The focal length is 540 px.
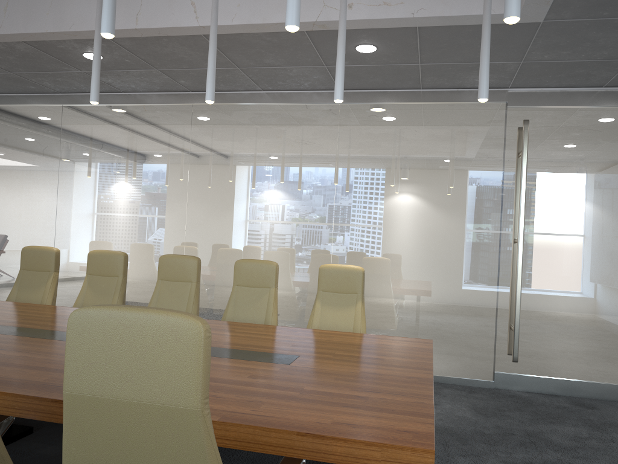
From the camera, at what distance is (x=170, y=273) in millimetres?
5250

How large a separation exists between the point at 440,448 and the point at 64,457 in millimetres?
3409

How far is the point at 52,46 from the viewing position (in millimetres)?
5611

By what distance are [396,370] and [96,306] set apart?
1985 millimetres

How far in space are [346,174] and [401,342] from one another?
3.14 metres

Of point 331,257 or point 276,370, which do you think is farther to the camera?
point 331,257

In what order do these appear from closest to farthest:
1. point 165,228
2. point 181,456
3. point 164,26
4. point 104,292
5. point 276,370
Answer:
point 181,456 → point 276,370 → point 164,26 → point 104,292 → point 165,228

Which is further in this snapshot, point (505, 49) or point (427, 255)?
point (427, 255)

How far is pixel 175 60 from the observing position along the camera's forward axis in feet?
19.3

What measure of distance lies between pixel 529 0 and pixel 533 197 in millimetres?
2768

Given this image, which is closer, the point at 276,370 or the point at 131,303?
the point at 276,370

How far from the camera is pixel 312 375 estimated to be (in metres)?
2.88

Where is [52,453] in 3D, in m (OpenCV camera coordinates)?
(-1.84, 1.58, 3.83)

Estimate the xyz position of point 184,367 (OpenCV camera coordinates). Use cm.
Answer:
(-34, 37, 147)

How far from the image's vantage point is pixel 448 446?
435cm

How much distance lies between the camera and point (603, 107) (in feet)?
20.0

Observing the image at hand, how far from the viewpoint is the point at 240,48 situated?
539 cm

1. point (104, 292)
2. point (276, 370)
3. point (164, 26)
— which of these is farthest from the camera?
point (104, 292)

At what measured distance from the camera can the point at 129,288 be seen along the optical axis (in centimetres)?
731

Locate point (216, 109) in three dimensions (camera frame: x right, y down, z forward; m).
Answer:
(-1.22, -1.63, 7.10)

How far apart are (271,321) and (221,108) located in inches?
133

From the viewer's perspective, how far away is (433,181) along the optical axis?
6452mm

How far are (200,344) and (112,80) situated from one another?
20.3ft
